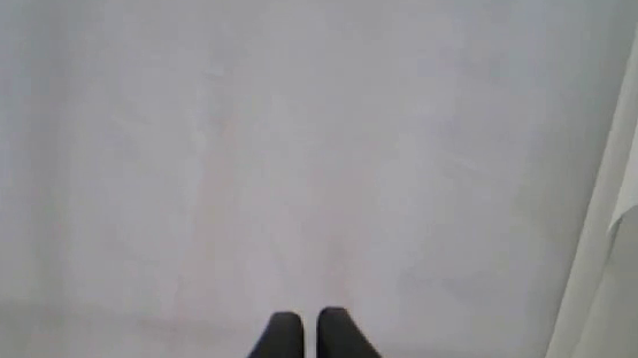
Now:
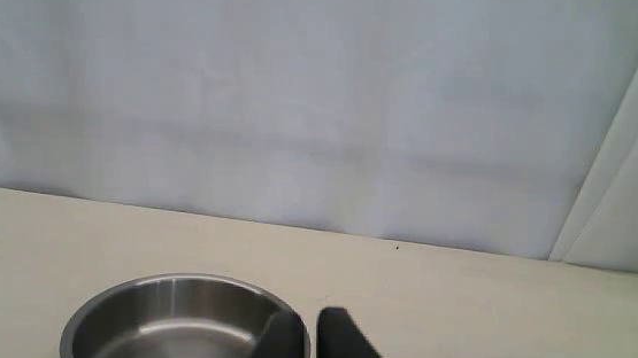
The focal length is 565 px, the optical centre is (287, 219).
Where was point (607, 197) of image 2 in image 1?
out of view
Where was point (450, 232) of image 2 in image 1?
out of view
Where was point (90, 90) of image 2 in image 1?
[69, 287]
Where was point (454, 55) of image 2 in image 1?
[408, 252]
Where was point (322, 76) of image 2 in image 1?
[289, 271]
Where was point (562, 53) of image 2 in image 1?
[503, 250]
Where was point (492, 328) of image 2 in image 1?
out of view
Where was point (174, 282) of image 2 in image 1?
out of view
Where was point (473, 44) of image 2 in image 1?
[423, 243]
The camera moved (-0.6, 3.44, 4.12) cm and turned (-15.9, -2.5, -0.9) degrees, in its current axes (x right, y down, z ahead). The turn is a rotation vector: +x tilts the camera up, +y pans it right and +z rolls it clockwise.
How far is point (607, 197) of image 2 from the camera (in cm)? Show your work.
In image 1: out of view, so can't triangulate
Depth by eye ≈ 68.9 cm
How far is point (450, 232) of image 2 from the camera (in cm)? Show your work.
In image 1: out of view, so can't triangulate
Depth by eye ≈ 72.3 cm
